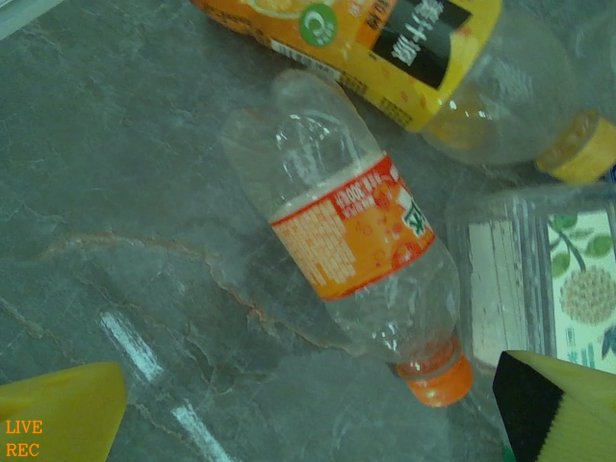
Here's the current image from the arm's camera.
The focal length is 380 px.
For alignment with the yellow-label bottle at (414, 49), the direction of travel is right.
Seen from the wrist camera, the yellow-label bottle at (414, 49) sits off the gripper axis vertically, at 7 centimeters up.
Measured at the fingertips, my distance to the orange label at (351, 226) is 6 centimeters.
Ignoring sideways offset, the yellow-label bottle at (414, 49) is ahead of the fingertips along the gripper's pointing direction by 9 centimeters.
